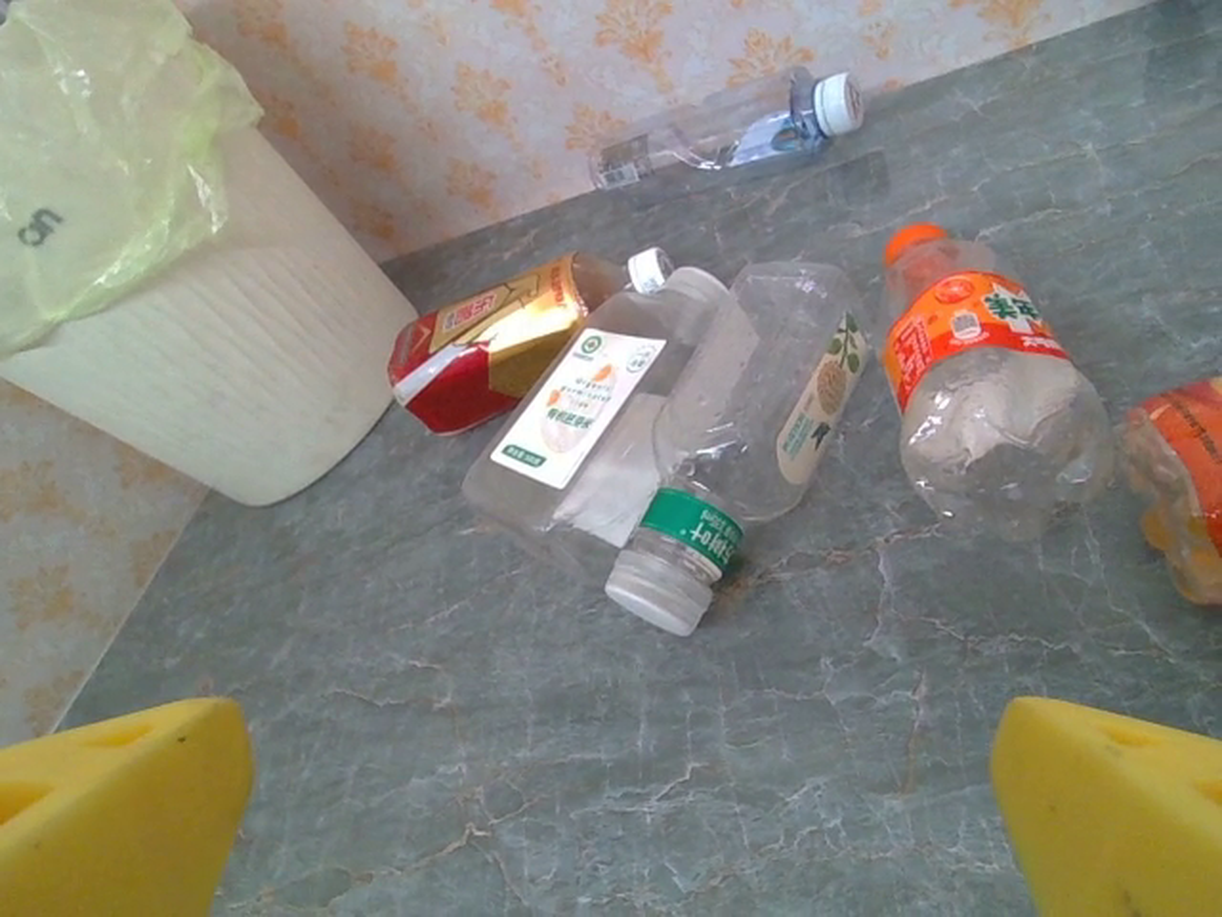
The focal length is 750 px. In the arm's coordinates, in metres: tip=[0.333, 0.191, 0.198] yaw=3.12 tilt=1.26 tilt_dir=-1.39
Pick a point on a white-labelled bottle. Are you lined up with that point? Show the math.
White-labelled bottle: at (573, 411)
Spot straight below the gripper: below the image
Offset right in the image ≈ -0.102 m
Offset up in the image ≈ 0.222 m
Image right, in the arm's axes = (cos(yaw), sin(yaw)) = (cos(3.12), sin(3.12)) = (-1.000, 0.022)
Image up, in the arm's axes = (-sin(yaw), cos(yaw)) = (-0.022, -1.000)
Move = offset right × image right + offset up × image up = -0.102 × (-1.000, 0.022) + 0.222 × (-0.022, -1.000) = (0.097, -0.224) m
Target = tip + move = (0.333, 0.191) + (0.097, -0.224) = (0.430, -0.033) m
Distance to move = √(0.097² + (-0.224)²) = 0.244 m
Lined up (within 0.02 m)? 0.244 ≥ 0.02, so no
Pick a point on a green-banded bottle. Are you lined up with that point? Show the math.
Green-banded bottle: at (745, 430)
Spot straight below the gripper: below the image
Offset right in the image ≈ -0.020 m
Offset up in the image ≈ 0.168 m
Image right, in the arm's axes = (cos(yaw), sin(yaw)) = (cos(3.12), sin(3.12)) = (-1.000, 0.022)
Image up, in the arm's axes = (-sin(yaw), cos(yaw)) = (-0.022, -1.000)
Move = offset right × image right + offset up × image up = -0.020 × (-1.000, 0.022) + 0.168 × (-0.022, -1.000) = (0.016, -0.168) m
Target = tip + move = (0.333, 0.191) + (0.016, -0.168) = (0.349, 0.023) m
Distance to move = √(0.016² + (-0.168)²) = 0.169 m
Lined up (within 0.02 m)? 0.169 ≥ 0.02, so no
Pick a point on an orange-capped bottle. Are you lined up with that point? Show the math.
Orange-capped bottle: at (984, 383)
Spot straight below the gripper: below the image
Offset right in the image ≈ 0.064 m
Offset up in the image ≈ 0.142 m
Image right, in the arm's axes = (cos(yaw), sin(yaw)) = (cos(3.12), sin(3.12)) = (-1.000, 0.022)
Image up, in the arm's axes = (-sin(yaw), cos(yaw)) = (-0.022, -1.000)
Move = offset right × image right + offset up × image up = 0.064 × (-1.000, 0.022) + 0.142 × (-0.022, -1.000) = (-0.067, -0.141) m
Target = tip + move = (0.333, 0.191) + (-0.067, -0.141) = (0.266, 0.050) m
Distance to move = √((-0.067)² + (-0.141)²) = 0.156 m
Lined up (within 0.02 m)? 0.156 ≥ 0.02, so no
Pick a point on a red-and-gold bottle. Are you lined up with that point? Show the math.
Red-and-gold bottle: at (487, 335)
Spot straight below the gripper: below the image
Offset right in the image ≈ -0.157 m
Offset up in the image ≈ 0.303 m
Image right, in the arm's axes = (cos(yaw), sin(yaw)) = (cos(3.12), sin(3.12)) = (-1.000, 0.022)
Image up, in the arm's axes = (-sin(yaw), cos(yaw)) = (-0.022, -1.000)
Move = offset right × image right + offset up × image up = -0.157 × (-1.000, 0.022) + 0.303 × (-0.022, -1.000) = (0.150, -0.306) m
Target = tip + move = (0.333, 0.191) + (0.150, -0.306) = (0.483, -0.115) m
Distance to move = √(0.150² + (-0.306)²) = 0.341 m
Lined up (within 0.02 m)? 0.341 ≥ 0.02, so no
